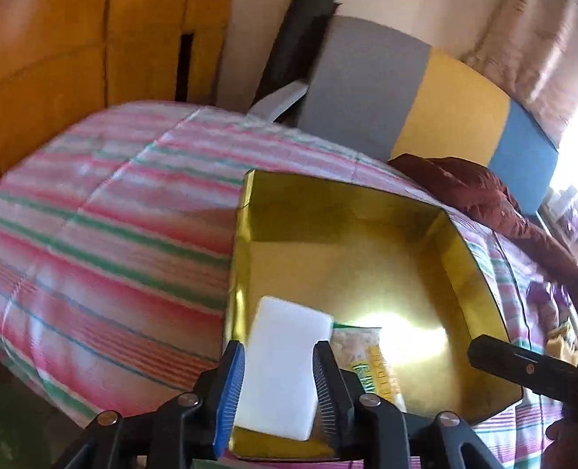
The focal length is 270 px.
How far off is point (123, 90) from whoever took this picture, in centimeters?
Answer:
64.6cm.
How far off is point (61, 345) from whoever took this picture, in centimeters?
Answer:
15.3cm.
How far off is point (341, 220) from whoever took this picture, in centimeters?
Answer:
34.2cm.
How far off is point (208, 98) from whoever took this picture, in centimeters?
Answer:
119.1cm.
How far off is point (147, 115) from whoever took this picture, in centimeters?
Answer:
47.5cm.
How far off is point (452, 270) from whoever took this picture, in centimeters?
Answer:
31.0cm.
Depth estimate for point (85, 278), please. Use centimeters.
Answer:
20.4cm.
